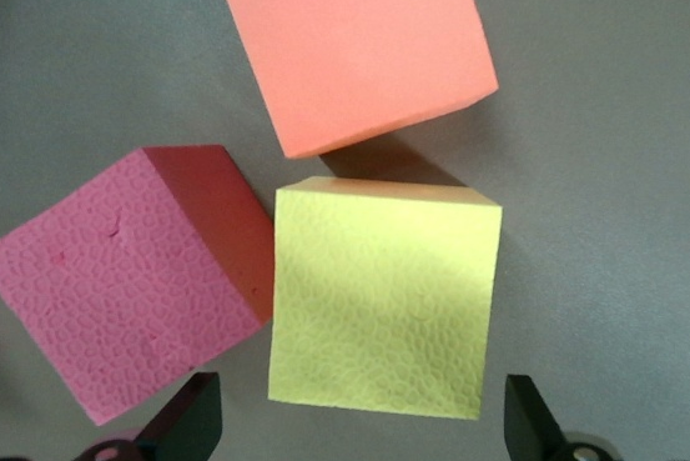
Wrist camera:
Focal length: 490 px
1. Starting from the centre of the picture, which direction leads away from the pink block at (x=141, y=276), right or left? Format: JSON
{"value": "right"}
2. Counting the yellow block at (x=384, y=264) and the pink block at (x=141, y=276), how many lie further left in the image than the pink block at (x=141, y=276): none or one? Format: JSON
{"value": "none"}
